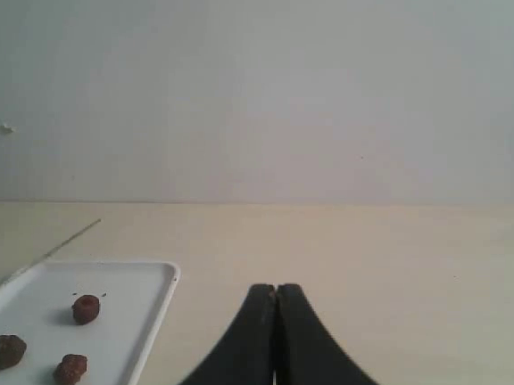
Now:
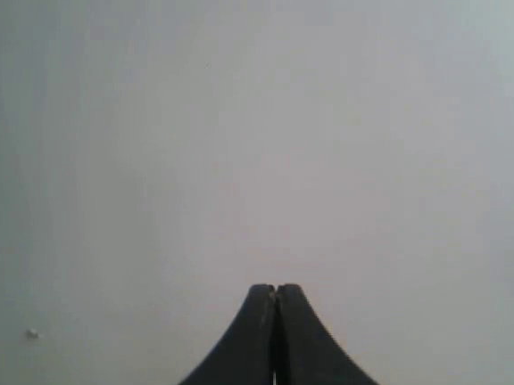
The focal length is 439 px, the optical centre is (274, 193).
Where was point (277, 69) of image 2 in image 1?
out of view
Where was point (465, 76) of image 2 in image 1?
out of view
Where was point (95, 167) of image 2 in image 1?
out of view
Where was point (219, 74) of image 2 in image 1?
out of view
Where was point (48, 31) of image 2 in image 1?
out of view
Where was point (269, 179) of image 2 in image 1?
out of view
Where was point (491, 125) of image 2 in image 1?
out of view
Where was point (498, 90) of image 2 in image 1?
out of view
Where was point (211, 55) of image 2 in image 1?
out of view
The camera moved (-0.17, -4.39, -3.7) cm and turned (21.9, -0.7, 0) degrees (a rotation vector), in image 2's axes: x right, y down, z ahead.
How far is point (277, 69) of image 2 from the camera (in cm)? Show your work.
In image 1: out of view, so can't triangulate
Depth ≈ 51.1 cm
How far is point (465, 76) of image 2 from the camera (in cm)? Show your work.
In image 1: out of view, so can't triangulate
Depth ≈ 52.0 cm
